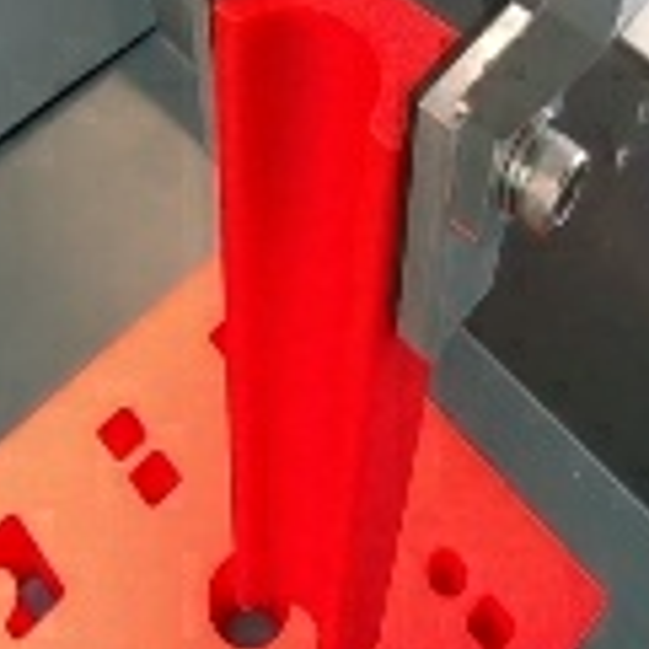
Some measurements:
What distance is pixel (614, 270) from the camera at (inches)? 16 inches
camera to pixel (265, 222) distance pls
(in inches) 6 inches
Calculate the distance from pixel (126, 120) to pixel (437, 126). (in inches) 18 inches
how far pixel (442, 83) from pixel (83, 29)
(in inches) 20 inches
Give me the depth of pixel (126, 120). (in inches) 21 inches
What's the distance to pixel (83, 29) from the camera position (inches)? 22 inches
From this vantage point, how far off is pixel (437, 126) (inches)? 4 inches
